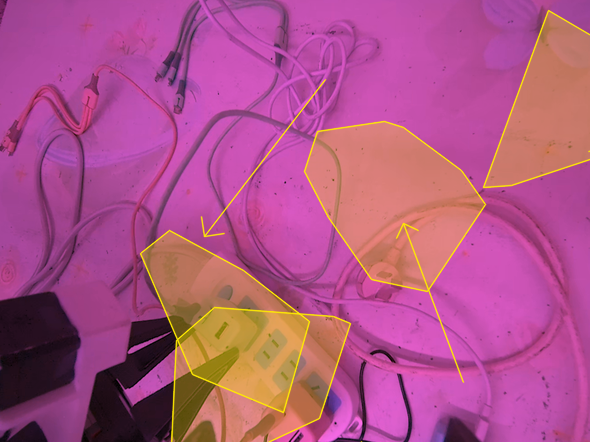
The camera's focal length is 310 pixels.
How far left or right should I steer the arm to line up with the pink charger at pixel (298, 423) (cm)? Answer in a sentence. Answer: That's 2.0 centimeters to the left.
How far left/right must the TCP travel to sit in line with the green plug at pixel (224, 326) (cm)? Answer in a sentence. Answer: That's 7.7 centimeters to the left.
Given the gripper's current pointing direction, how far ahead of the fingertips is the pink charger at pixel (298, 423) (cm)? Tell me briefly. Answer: Still 8.3 centimeters.
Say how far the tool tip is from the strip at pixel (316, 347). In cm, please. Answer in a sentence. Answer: The gap is 17.9 centimeters.
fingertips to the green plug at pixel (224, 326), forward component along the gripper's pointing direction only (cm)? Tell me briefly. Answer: 12.6 centimeters or so.
